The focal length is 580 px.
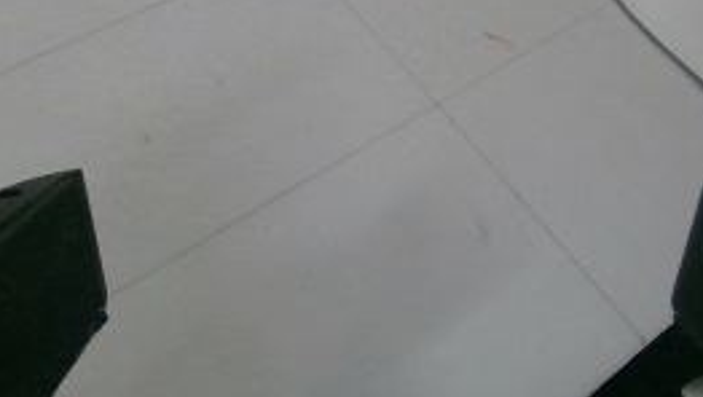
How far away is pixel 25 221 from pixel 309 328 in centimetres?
11.2

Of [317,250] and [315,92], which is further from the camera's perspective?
[315,92]

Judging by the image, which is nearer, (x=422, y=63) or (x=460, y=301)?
(x=460, y=301)

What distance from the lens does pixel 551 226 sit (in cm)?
19.8

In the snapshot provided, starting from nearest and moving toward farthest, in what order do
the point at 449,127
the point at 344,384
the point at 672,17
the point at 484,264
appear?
the point at 344,384 < the point at 484,264 < the point at 449,127 < the point at 672,17

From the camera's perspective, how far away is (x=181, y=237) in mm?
183

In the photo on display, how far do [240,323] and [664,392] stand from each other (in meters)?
0.141

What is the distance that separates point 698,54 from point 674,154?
1.99 inches

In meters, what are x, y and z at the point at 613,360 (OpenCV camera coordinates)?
(0.082, 0.051, 0.179)

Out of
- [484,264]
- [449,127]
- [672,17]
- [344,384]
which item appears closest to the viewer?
[344,384]

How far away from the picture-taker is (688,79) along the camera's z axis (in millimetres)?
234

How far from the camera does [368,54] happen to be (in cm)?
22.3

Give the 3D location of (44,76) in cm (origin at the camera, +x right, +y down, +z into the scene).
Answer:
(-10.7, -4.2, 20.5)

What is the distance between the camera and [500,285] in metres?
0.186

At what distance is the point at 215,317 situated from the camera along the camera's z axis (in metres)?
0.172

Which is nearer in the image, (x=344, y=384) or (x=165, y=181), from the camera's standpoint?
(x=344, y=384)

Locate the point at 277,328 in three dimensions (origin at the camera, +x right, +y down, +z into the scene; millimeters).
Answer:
(-22, 39, 173)

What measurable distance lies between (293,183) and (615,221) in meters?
0.112

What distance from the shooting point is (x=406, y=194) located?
7.79 inches

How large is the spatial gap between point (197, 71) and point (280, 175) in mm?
52

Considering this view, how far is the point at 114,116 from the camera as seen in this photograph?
0.657ft

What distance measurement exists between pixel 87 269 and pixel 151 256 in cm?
9.8

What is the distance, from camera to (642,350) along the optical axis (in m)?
0.186
